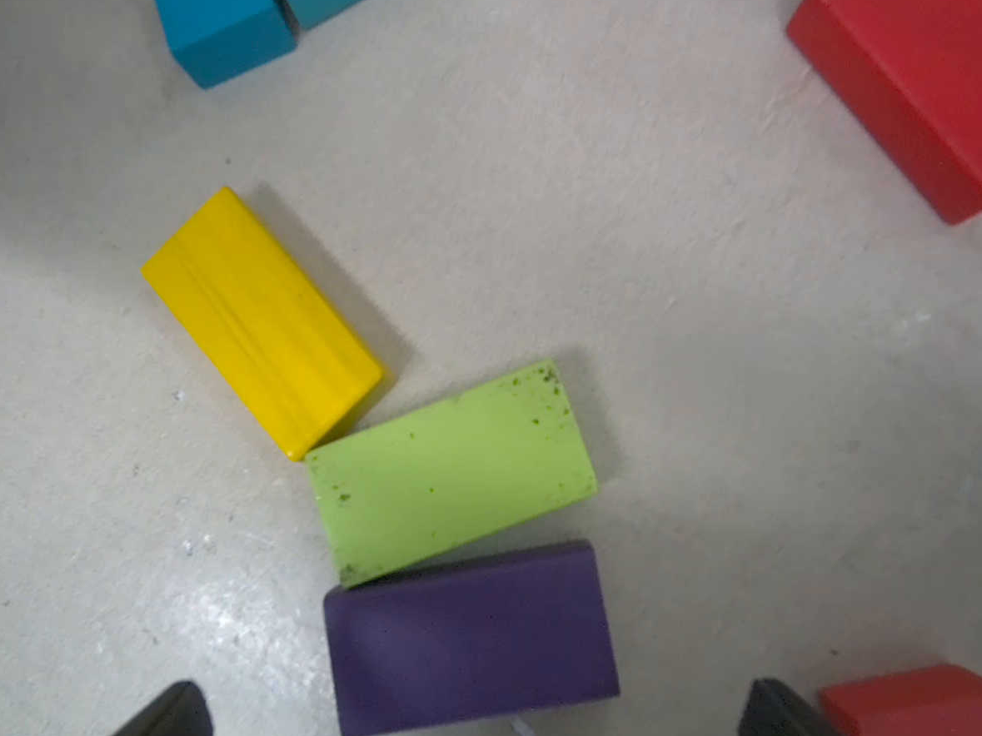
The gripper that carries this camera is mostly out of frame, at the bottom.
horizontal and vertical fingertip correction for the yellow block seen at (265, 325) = 51 mm to the left and 44 mm up
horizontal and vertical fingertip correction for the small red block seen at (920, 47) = 98 mm to the right and 98 mm up
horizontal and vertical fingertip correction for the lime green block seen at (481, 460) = 0 mm to the right and 21 mm up
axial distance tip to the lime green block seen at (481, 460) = 44 mm
